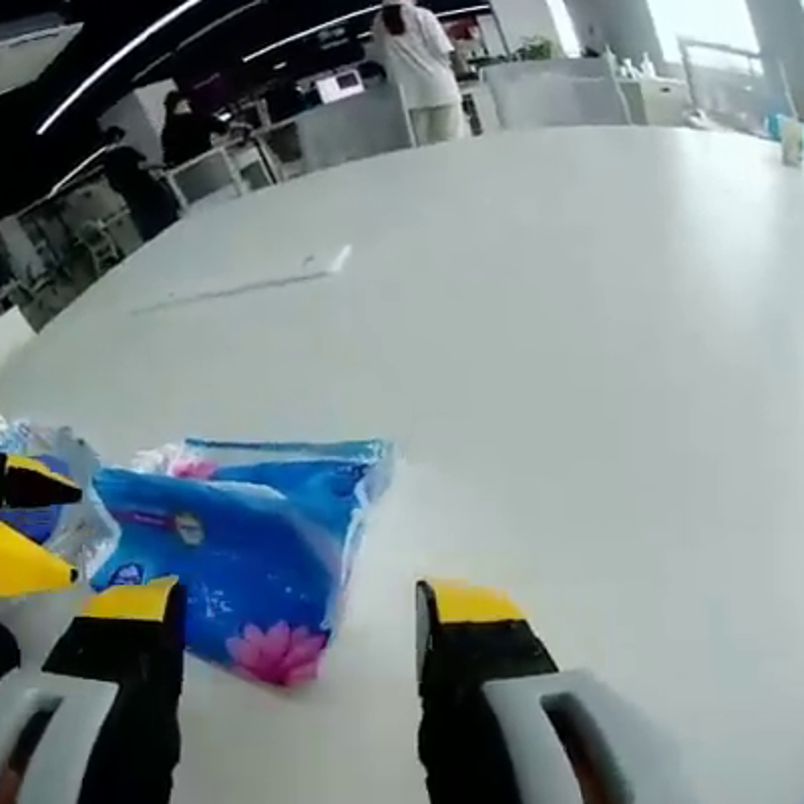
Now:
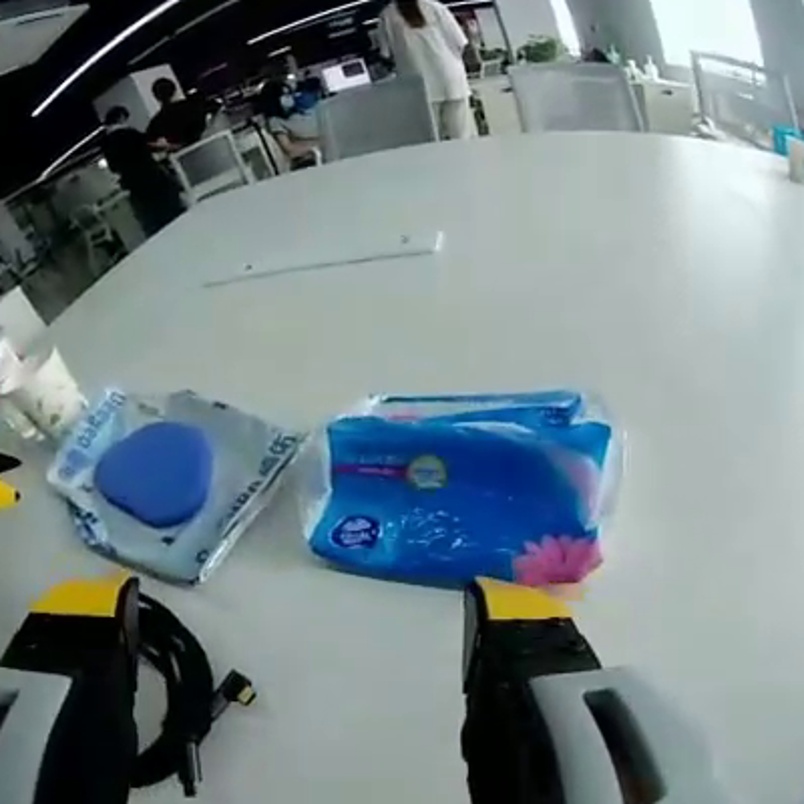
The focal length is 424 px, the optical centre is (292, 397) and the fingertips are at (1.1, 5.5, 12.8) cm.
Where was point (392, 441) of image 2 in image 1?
[148, 494]
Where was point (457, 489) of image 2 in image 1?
[213, 551]
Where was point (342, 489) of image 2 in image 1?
[128, 535]
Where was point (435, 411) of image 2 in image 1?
[234, 460]
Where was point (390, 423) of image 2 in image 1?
[147, 476]
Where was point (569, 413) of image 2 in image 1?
[369, 470]
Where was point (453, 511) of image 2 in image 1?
[211, 573]
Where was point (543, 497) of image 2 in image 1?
[289, 569]
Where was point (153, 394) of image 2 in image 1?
[49, 427]
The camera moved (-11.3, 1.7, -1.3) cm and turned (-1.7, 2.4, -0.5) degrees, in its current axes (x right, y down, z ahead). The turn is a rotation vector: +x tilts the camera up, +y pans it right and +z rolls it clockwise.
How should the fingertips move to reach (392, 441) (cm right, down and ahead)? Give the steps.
Same point in image 1: (148, 494)
Lens distortion: small
Without the rotation = (148, 494) rotated by (1.7, -2.4, 0.5) degrees = (128, 481)
Disparity in x = 128 - 392 = -264 px
Pixels from centre = 128 - 292 = -164 px
Depth = (focal length * move right - pixels from centre * move ahead) / disparity = (424 * (-11.3) - (-164) * (-1.3)) / (-264) = (-4791.2 - 213.2) / (-264) = -5004.4 / (-264) = 19.0 cm
Right of the camera = (x - centre x) * depth / focal length = (392 - 292) * 19.0 / 424 = 4.5 cm
Down from the camera = (y - centre y) * depth / focal length = (441 - 397) * 19.0 / 424 = 2.0 cm
Offset = (right, down, depth) - fingertips = (4.5, 2.0, 19.0) - (1.1, 5.5, 12.8) = (3.4, -3.5, 6.2) cm
Between the fingers? no
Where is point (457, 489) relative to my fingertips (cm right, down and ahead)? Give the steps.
Same point in image 1: (213, 551)
Lens distortion: small
Without the rotation = (213, 551) rotated by (1.7, -2.4, 0.5) degrees = (194, 537)
Disparity in x = 194 - 457 = -263 px
Pixels from centre = 194 - 292 = -98 px
Depth = (focal length * move right - pixels from centre * move ahead) / disparity = (424 * (-11.3) - (-98) * (-1.3)) / (-263) = (-4791.2 - 127.4) / (-263) = -4918.6 / (-263) = 18.7 cm
Right of the camera ~ 7.8 cm
Down from the camera ~ 4.3 cm
Offset = (right, down, depth) - fingertips = (7.8, 4.3, 18.7) - (1.1, 5.5, 12.8) = (6.7, -1.2, 5.9) cm
Between the fingers? no
